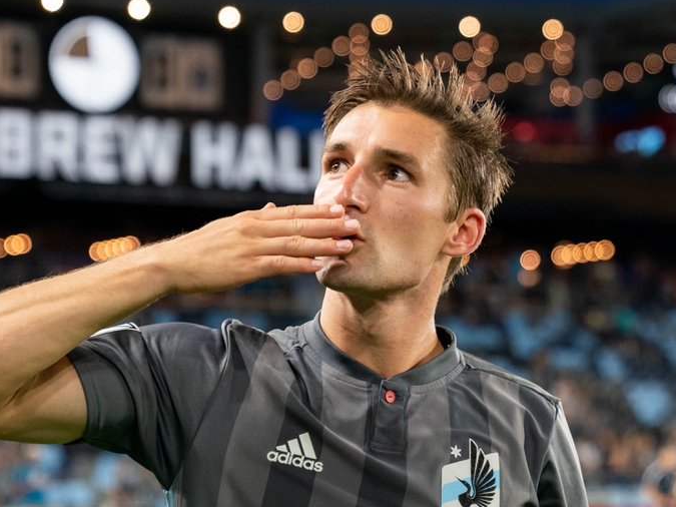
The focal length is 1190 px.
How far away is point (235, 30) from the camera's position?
26090 mm

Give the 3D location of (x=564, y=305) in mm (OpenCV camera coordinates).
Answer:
(5088, 1159, 26940)

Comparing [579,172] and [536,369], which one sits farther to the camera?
[579,172]

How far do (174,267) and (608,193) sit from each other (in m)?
29.8

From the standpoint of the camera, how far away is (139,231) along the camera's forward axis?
27873 millimetres

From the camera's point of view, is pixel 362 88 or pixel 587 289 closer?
pixel 362 88

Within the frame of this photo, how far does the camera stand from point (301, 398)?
2.63 meters

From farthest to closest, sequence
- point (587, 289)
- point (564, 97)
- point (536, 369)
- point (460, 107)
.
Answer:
1. point (564, 97)
2. point (587, 289)
3. point (536, 369)
4. point (460, 107)

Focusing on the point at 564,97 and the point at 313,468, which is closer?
the point at 313,468

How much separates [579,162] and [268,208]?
90.5ft

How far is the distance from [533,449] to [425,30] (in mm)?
26487

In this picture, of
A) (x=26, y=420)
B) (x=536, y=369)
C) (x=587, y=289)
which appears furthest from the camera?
(x=587, y=289)

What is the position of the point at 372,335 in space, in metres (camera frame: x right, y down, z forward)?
(0.08, 0.19, 2.73)

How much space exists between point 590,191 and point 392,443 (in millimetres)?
28762

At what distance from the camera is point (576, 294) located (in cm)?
2741

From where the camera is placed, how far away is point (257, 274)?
2.33 metres

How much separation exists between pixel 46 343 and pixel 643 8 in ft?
93.0

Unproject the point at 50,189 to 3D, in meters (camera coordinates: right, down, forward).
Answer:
(-6.37, -1.41, 26.01)

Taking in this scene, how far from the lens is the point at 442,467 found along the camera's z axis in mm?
2635

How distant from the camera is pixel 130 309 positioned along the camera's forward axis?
7.39ft

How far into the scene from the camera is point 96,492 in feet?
55.5

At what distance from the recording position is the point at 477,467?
8.71 ft

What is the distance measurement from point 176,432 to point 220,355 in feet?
0.67
